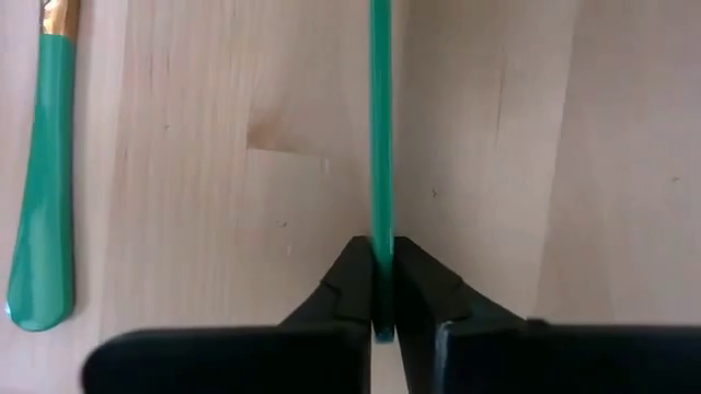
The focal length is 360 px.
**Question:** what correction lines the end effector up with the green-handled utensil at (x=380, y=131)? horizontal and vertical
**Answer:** 0.003 m left / 0.039 m up

